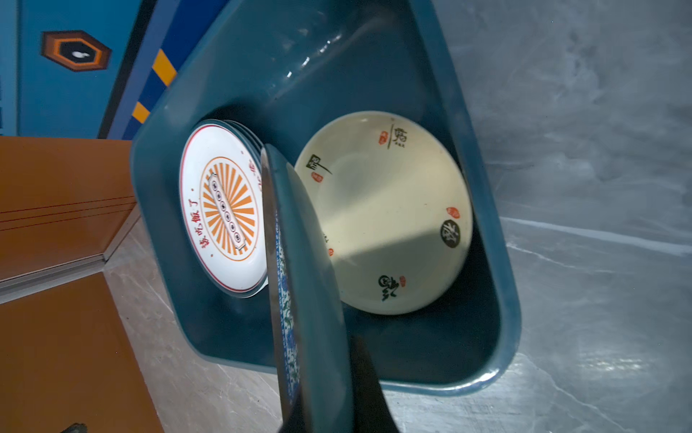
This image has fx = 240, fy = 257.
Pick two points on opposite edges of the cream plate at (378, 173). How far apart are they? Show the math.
Actual size ≈ 14.3 cm
Edges: (357, 112), (426, 305)
Size in the image = √((426 - 357)² + (305 - 112)²) = 205 px
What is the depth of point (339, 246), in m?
0.226
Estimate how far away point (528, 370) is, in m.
0.172
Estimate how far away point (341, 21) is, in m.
0.177
